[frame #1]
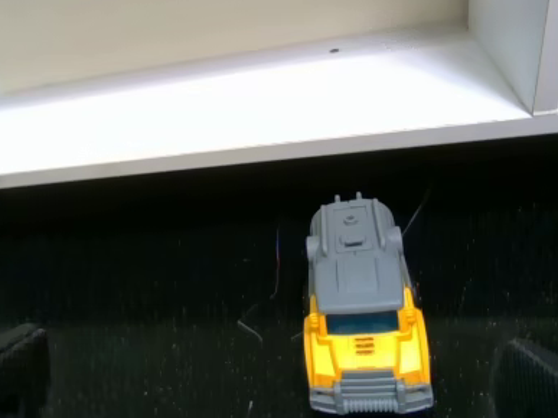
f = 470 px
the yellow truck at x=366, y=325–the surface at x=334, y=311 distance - 1.7 cm
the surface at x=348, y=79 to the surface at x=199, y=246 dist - 17.3 cm
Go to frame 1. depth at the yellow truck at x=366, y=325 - 21.4 cm
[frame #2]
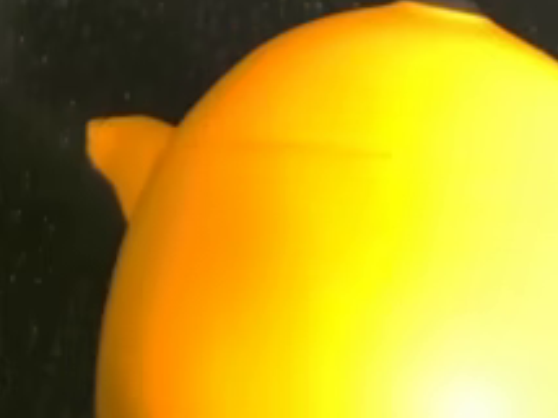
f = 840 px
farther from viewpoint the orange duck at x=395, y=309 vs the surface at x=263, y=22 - the surface at x=263, y=22
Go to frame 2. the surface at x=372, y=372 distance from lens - 7.1 cm
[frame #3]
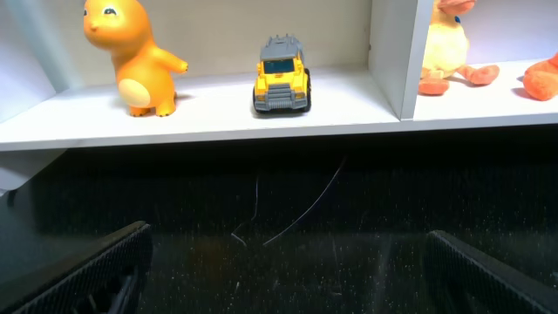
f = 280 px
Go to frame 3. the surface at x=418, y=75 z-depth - 26.1 cm
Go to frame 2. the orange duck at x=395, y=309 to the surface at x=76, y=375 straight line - 15.0 cm
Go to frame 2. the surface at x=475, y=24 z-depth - 8.8 cm
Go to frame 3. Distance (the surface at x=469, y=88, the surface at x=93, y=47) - 56.9 cm
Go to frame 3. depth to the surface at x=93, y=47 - 47.3 cm
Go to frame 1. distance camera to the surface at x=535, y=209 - 34.4 cm
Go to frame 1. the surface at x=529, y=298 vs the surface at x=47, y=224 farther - the surface at x=47, y=224
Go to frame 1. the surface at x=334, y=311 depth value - 21.2 cm
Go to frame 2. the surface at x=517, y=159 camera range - 7.8 cm
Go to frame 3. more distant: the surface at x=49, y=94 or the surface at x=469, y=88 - the surface at x=49, y=94
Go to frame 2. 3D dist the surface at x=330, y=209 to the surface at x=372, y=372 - 1.4 cm
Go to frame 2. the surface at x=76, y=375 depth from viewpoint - 20.6 cm
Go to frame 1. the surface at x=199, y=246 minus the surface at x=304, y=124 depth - 6.2 cm
